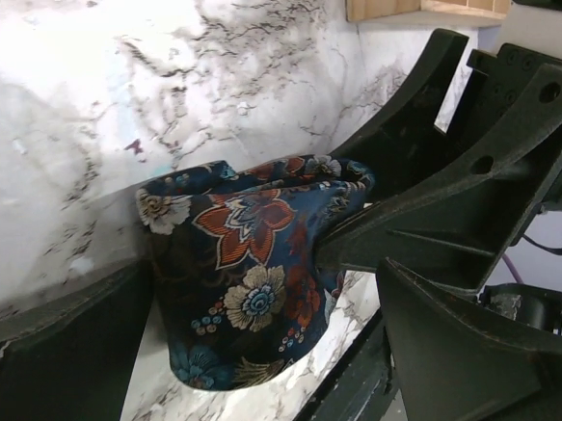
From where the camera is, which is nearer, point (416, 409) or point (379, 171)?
point (416, 409)

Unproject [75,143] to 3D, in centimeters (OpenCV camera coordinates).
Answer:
(-6.8, -2.2, 12.5)

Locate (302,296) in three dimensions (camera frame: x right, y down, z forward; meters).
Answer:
(0.008, 0.033, 0.147)

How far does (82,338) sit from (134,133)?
0.08 metres

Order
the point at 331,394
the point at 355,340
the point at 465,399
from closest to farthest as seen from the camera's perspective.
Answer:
1. the point at 465,399
2. the point at 331,394
3. the point at 355,340

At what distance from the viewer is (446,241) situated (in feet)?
0.55

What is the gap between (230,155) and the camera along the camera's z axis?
18.2 centimetres

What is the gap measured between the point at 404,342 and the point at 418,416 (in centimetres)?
2.1

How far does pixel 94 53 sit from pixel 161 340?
0.379 feet

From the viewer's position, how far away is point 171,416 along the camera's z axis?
0.17m

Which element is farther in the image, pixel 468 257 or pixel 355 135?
pixel 355 135

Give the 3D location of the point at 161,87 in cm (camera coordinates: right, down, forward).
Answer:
(-4.7, -4.8, 14.8)

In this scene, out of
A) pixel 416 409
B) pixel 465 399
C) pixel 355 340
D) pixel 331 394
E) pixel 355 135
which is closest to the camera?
pixel 465 399

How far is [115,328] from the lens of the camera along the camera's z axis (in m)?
0.11

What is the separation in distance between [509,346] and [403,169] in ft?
0.54

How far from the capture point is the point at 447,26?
41.2 cm

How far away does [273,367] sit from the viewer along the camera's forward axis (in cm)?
14.3

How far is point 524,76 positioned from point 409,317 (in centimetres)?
12.5

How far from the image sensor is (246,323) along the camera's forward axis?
134mm

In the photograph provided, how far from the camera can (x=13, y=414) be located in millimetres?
70

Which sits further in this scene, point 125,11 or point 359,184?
point 359,184

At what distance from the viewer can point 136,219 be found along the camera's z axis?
146 millimetres

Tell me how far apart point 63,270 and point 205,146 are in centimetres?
7.6
